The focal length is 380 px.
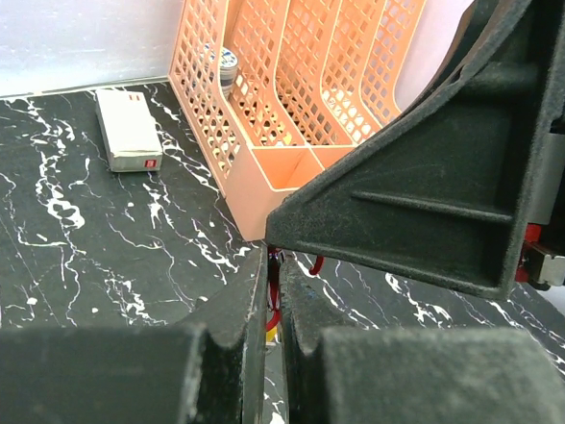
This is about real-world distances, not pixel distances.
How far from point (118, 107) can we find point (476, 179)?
430 mm

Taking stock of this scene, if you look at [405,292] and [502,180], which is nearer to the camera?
[502,180]

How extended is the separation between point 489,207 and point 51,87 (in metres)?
0.53

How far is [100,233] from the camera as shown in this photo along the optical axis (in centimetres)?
36.8

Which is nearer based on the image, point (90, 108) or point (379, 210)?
point (379, 210)

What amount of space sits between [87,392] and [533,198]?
0.421 feet

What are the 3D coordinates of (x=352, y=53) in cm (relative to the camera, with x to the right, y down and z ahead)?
(10.9, -24.7, 58.9)

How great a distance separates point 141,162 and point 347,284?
278 mm

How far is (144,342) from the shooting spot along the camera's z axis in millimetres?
33

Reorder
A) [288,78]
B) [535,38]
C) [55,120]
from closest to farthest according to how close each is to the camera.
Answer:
[535,38] → [55,120] → [288,78]

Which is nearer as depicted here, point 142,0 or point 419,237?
point 419,237

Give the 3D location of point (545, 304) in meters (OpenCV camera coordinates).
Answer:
(0.415, 0.146, 0.590)

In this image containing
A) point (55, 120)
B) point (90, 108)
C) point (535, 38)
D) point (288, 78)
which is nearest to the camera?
point (535, 38)

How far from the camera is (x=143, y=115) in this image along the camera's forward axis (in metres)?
0.45

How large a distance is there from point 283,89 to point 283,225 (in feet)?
1.69

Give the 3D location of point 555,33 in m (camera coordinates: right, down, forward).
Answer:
(0.071, -0.046, 0.097)

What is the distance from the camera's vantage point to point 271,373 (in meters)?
0.34

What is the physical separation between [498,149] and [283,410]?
295 millimetres

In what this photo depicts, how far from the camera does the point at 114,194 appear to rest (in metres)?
0.40

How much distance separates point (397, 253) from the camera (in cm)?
12.7

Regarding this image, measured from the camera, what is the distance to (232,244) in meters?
0.42

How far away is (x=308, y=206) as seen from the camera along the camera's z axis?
5.21 inches

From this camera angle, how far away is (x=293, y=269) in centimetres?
12.5
